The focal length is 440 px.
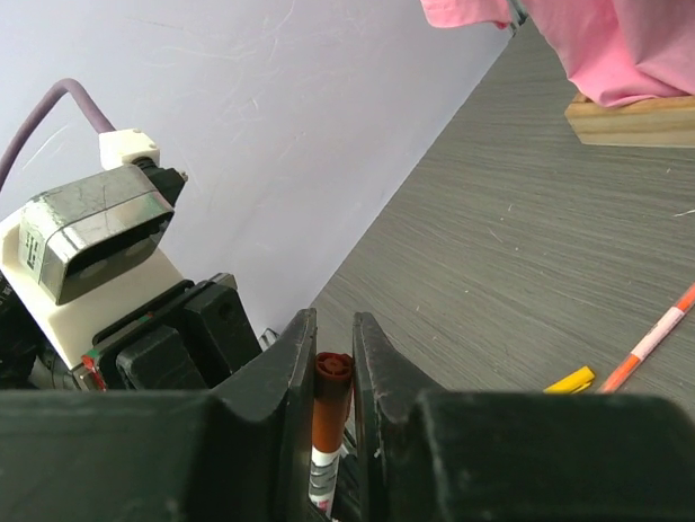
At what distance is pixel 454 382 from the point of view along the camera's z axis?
458 millimetres

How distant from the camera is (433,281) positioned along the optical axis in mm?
567

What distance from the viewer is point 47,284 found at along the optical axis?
0.15 metres

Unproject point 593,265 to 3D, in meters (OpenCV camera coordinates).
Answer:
(0.233, 0.004, 0.421)

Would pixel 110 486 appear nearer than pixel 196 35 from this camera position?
Yes

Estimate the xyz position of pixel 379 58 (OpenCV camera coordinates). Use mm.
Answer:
(53, -339, 742)

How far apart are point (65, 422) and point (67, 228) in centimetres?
12.7

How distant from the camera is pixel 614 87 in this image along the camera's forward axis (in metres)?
0.43

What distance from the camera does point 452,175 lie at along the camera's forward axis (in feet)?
2.17

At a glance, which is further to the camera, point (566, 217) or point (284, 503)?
point (566, 217)

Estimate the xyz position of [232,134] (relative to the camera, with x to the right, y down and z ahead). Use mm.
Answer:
(-176, -194, 679)

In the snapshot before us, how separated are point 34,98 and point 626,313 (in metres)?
0.72

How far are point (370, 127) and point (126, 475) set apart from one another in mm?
782

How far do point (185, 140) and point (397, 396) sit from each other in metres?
0.66

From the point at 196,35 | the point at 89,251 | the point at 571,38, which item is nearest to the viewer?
the point at 89,251

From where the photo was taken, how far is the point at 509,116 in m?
0.64

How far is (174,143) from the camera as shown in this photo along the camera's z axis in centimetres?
64.8

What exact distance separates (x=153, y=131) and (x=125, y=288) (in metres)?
0.53

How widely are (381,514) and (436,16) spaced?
381 mm

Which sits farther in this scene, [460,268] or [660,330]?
[460,268]

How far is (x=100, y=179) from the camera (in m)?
0.15

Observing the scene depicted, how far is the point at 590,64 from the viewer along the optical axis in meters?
0.43

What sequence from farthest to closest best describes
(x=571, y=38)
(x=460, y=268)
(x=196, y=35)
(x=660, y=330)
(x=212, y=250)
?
1. (x=212, y=250)
2. (x=196, y=35)
3. (x=460, y=268)
4. (x=571, y=38)
5. (x=660, y=330)
